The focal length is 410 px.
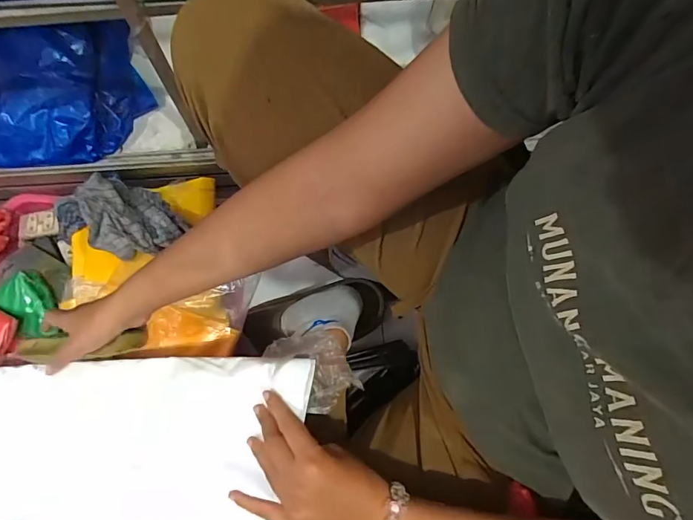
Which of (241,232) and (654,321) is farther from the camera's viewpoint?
(241,232)

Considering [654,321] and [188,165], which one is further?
[188,165]

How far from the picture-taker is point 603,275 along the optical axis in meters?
0.217

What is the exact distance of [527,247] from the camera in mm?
265

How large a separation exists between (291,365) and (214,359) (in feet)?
0.305

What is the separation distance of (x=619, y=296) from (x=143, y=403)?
1.437 ft

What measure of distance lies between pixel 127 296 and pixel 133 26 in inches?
9.69

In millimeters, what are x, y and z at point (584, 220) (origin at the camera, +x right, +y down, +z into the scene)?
(123, -21, 225)

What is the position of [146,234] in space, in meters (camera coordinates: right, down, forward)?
(-0.260, -0.033, 0.515)

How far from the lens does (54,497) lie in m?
0.408

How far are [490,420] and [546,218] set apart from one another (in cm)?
17.4

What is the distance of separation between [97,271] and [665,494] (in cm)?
59.3

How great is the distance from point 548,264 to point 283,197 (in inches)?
7.16

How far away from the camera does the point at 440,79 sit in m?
0.225

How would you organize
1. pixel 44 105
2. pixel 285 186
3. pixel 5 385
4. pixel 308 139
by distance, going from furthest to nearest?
pixel 44 105
pixel 5 385
pixel 308 139
pixel 285 186

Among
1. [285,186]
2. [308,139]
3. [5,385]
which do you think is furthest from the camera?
[5,385]

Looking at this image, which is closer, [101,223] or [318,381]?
[318,381]

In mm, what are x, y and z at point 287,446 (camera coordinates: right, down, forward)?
(-47, 145, 318)

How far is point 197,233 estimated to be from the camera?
34.3cm

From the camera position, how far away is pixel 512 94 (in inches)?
8.15

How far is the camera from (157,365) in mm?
433

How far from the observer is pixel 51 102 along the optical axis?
0.511m

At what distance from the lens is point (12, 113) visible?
0.510 meters
